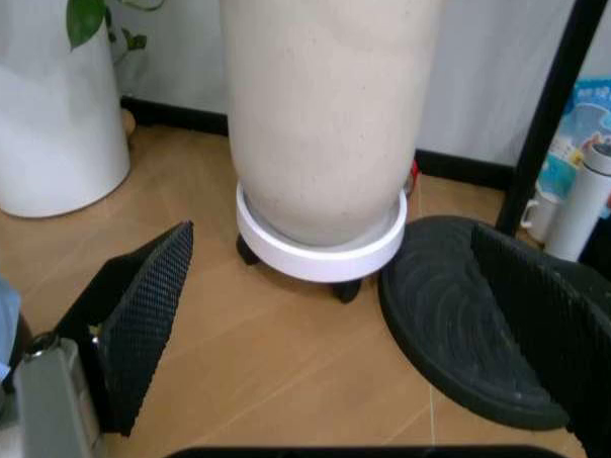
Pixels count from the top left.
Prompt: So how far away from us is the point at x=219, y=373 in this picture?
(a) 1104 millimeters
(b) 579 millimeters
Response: b

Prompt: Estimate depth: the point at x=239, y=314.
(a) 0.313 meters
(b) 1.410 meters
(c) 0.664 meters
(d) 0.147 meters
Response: c

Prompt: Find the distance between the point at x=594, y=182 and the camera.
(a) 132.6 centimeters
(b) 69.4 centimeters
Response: b

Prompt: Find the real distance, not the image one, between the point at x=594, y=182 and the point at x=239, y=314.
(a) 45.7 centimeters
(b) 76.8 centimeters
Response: b

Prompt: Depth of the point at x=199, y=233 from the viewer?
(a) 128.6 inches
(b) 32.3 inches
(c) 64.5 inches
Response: b

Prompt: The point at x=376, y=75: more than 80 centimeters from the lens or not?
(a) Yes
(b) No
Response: b

